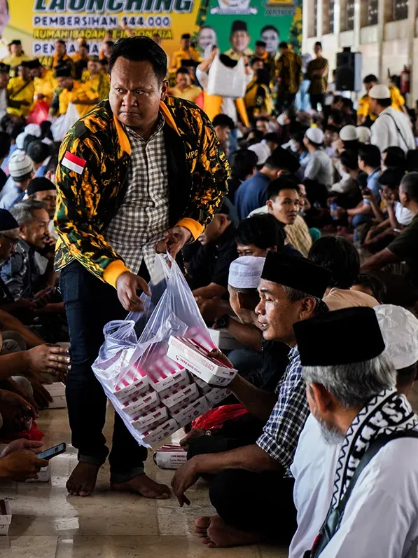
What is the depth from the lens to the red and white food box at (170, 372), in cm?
328.7
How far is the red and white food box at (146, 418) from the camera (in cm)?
333.6
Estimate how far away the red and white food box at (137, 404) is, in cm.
332.0
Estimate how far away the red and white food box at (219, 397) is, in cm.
328.5
